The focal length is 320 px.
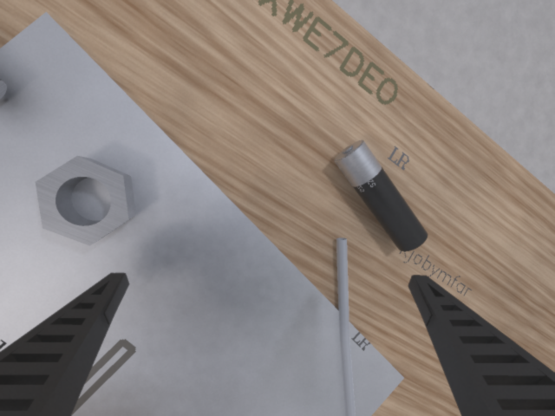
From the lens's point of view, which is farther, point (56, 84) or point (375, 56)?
point (375, 56)

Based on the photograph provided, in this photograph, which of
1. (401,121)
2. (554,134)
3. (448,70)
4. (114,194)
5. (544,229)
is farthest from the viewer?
(554,134)

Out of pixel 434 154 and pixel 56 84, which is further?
pixel 434 154

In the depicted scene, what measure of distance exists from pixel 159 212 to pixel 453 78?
1420 millimetres

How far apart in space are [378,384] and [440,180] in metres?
0.13

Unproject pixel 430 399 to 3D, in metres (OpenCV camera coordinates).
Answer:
(0.099, 0.124, 0.207)

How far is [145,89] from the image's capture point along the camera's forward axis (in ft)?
0.49

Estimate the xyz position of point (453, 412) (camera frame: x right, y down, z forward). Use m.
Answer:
(0.118, 0.137, 0.213)

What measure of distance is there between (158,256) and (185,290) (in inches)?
0.85

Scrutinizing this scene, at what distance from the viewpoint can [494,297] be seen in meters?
0.21

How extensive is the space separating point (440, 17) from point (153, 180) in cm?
144.5

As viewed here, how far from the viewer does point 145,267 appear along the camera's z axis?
0.507 ft

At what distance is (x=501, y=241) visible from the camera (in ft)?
0.69

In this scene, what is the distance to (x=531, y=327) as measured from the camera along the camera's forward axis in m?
0.22

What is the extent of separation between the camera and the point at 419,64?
120.7cm

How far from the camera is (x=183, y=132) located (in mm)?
156

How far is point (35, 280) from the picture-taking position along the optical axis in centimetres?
14.4

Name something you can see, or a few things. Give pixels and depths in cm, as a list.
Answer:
- battery [381,196]: 16.6 cm
- nut [63,209]: 13.4 cm
